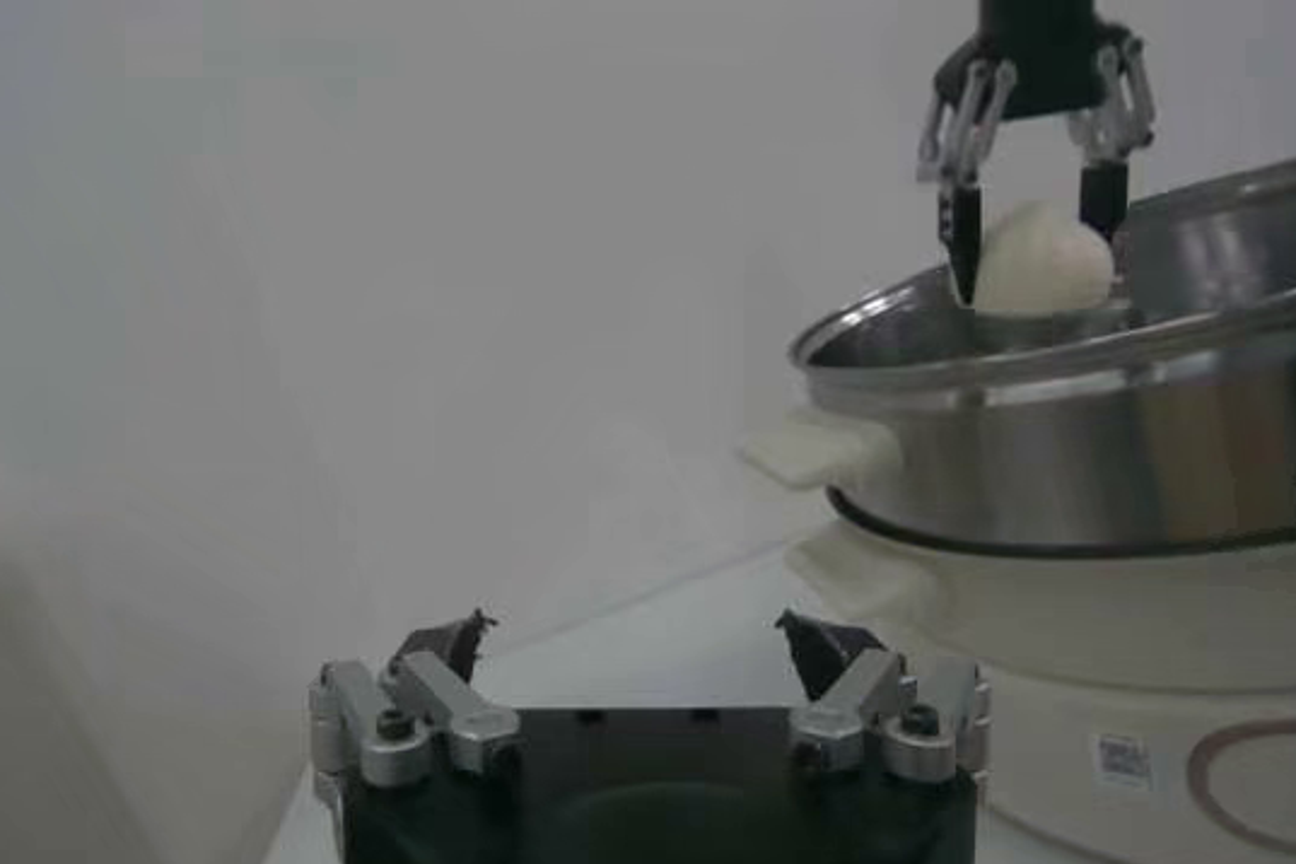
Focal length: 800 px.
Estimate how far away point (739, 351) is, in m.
0.686
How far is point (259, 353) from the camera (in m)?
0.641
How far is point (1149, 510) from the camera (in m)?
0.249
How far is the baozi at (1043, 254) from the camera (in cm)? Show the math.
Actual span ~ 5.4 cm
Edge pixels: (1043, 201), (1043, 314)
Span in the image = 314 - 201 = 113 px
Depth = focal length * actual span / span in the image = 800 * 5.4 / 113 = 38.2 cm
